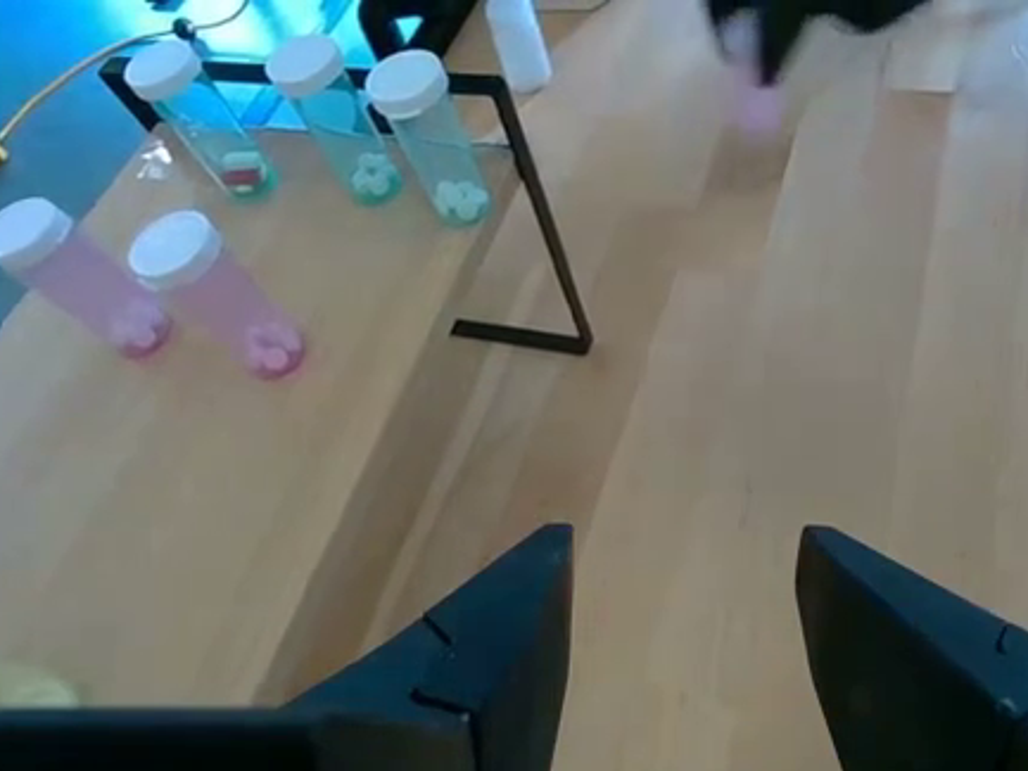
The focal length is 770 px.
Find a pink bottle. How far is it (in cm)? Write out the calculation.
Pixel: (32, 240)
Opposite edges: (59, 304), (101, 247)
Span in pixels = √((101 - 59)² + (304 - 247)²) = 71 px
True span ≈ 2.5 cm
Distance from the camera = focal length × true span / span in pixels = 770 × 2.5 / 71 = 27.1 cm
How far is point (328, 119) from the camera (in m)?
0.288
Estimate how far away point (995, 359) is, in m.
0.402
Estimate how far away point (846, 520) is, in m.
0.374
